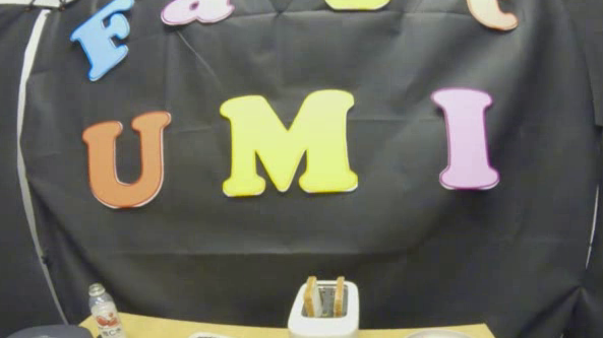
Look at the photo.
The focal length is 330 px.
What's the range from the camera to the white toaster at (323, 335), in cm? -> Maybe 47.2 cm.
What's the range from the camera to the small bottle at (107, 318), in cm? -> Maybe 58.3 cm.
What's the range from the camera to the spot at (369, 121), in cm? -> Maybe 87.5 cm.
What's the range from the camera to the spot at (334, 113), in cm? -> Maybe 88.8 cm.
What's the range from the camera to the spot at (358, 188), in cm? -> Maybe 86.0 cm.
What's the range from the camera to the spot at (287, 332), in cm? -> Maybe 71.4 cm.
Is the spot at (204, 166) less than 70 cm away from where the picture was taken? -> No.
